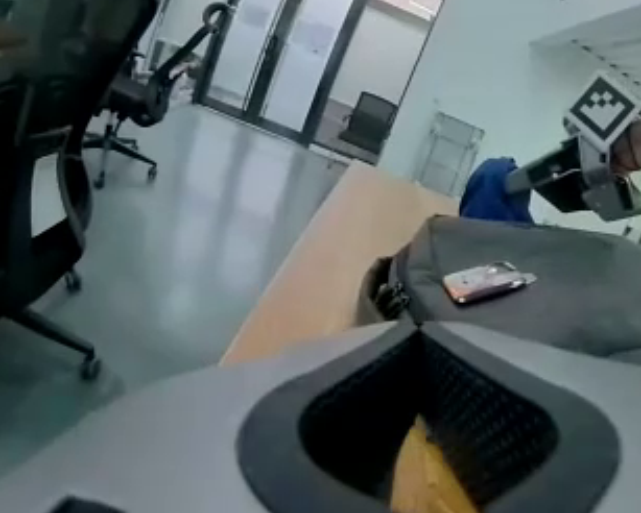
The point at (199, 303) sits 1.32 m from the camera.
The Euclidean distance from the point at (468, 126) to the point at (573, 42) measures 1.80 m.
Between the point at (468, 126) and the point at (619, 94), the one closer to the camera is the point at (619, 94).
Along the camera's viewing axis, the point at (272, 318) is 0.28 m out.
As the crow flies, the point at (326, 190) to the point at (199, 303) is 1.87 m.
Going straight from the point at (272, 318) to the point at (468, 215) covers 0.27 m.
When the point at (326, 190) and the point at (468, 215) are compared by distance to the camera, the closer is the point at (468, 215).
